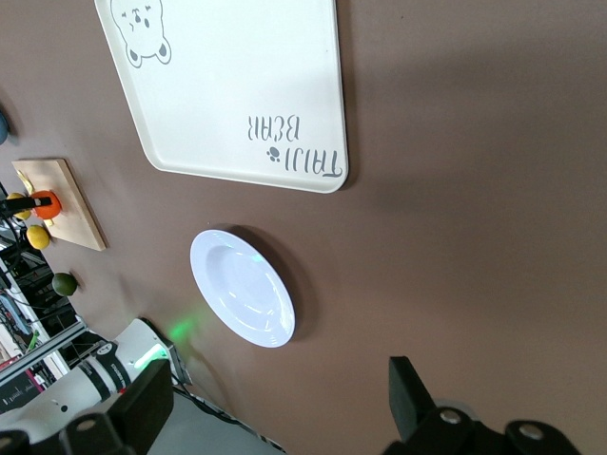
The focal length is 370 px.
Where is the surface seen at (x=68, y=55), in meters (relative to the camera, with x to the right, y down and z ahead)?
(-0.404, -0.297, 0.632)

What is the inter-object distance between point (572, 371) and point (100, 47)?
744 millimetres

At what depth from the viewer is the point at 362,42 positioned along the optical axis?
0.332 metres

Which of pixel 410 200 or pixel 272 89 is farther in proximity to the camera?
pixel 272 89

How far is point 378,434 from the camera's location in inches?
23.49

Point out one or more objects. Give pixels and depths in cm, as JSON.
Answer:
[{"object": "plate", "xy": [242, 289], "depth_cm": 62.3}]

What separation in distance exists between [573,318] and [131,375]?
3.112ft

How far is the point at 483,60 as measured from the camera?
0.928 feet

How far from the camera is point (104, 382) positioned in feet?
2.905

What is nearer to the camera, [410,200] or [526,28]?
[526,28]

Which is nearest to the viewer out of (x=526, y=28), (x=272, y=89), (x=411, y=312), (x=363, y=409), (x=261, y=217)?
(x=526, y=28)

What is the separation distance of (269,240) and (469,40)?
351 mm

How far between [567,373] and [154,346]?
0.904 meters

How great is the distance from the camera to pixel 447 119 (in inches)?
12.52

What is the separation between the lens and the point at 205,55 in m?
0.444

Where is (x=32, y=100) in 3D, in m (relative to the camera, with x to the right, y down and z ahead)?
(-0.590, -0.278, 0.800)

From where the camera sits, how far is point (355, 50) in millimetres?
339

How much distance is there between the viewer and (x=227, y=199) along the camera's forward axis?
1.803 ft
